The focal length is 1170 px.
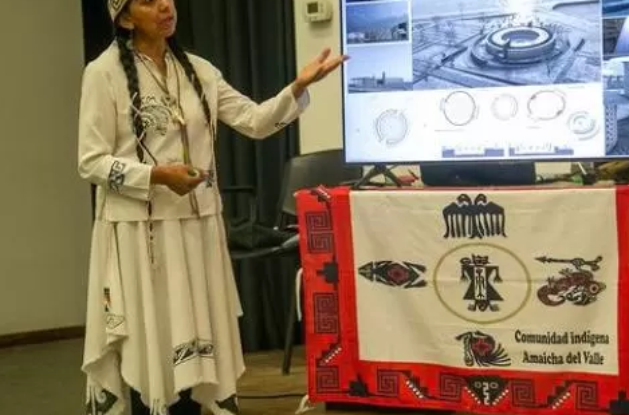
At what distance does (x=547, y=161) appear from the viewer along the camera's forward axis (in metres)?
3.05

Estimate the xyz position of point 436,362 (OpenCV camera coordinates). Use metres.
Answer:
(0.32, 0.40, 3.06)

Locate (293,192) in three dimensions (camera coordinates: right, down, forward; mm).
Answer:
(-77, -56, 4253)

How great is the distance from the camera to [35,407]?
432 cm

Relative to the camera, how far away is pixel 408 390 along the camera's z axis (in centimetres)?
311

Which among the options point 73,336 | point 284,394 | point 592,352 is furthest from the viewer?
point 73,336

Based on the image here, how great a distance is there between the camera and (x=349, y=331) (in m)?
3.17

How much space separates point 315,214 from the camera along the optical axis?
3216mm

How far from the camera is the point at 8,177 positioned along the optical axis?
584 centimetres

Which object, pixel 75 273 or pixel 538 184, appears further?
pixel 75 273

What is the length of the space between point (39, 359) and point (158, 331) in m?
2.65

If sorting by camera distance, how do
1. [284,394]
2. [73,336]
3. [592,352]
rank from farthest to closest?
1. [73,336]
2. [284,394]
3. [592,352]

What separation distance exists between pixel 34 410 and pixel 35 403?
0.12 meters

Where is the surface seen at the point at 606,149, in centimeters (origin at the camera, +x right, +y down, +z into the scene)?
(75, -15, 299)

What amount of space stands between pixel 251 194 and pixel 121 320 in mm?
1460

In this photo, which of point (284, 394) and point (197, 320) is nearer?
point (197, 320)

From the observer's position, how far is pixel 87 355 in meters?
2.98

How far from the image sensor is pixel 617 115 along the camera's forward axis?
2975 millimetres

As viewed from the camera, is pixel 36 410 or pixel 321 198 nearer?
pixel 321 198

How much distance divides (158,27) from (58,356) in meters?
2.84

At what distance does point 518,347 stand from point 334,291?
0.54m

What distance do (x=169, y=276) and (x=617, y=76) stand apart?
124 cm

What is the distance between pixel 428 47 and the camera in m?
3.20
